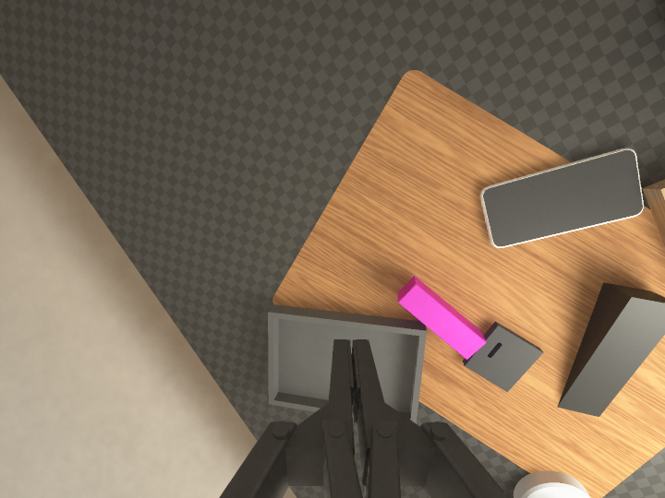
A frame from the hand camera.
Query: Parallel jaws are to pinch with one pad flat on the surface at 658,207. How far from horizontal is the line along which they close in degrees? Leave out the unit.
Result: 0
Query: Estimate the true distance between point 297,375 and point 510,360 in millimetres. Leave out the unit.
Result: 272
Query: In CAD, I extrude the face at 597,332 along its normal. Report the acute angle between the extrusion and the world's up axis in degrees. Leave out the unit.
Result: 90
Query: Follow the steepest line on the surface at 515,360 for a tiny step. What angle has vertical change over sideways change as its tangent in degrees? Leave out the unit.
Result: 0
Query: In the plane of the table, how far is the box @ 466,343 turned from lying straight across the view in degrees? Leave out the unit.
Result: 38
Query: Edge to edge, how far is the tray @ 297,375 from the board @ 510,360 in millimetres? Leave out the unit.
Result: 51
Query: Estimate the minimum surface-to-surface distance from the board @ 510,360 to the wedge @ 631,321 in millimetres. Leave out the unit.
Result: 40
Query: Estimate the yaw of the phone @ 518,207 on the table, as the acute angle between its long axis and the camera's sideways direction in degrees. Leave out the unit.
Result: 17
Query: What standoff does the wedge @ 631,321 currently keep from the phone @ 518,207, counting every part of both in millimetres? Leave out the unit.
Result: 67
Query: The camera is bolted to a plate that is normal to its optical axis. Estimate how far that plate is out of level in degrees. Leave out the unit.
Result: 17
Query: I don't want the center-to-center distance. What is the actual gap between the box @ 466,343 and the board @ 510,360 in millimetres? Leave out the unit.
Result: 8
